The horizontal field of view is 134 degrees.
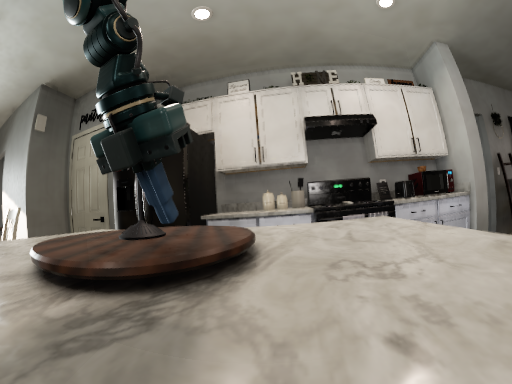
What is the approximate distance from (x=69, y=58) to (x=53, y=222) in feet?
6.768

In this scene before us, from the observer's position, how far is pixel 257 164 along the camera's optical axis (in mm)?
2258

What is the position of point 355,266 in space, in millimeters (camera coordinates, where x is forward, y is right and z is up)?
(214, 109, -82)

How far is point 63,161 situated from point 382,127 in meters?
4.119

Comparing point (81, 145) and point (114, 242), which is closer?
point (114, 242)

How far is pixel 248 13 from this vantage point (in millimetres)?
1571

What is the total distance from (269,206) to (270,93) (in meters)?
1.250

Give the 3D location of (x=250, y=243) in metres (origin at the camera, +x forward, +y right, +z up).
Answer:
(0.300, -0.008, -0.072)

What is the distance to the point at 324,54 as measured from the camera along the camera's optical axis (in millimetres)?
2247

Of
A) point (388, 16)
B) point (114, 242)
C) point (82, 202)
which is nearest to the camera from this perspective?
point (114, 242)

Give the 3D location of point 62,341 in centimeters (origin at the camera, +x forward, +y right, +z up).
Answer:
(7.2, -11.8, -9.1)

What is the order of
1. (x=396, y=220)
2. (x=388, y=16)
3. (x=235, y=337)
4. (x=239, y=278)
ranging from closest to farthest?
(x=235, y=337), (x=239, y=278), (x=396, y=220), (x=388, y=16)

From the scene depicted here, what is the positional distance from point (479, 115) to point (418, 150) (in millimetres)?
2040

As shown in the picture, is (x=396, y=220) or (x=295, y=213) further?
(x=295, y=213)

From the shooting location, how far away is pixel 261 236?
509 millimetres

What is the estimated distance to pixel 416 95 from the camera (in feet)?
6.534

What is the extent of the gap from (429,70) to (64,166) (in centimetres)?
510.8

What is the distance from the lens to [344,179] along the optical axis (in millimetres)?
2331

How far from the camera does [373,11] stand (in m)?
1.403

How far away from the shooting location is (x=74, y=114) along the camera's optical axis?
2.331m

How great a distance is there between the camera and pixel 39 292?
125 millimetres

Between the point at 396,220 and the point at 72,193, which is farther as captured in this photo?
the point at 72,193

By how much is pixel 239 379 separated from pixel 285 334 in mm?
44
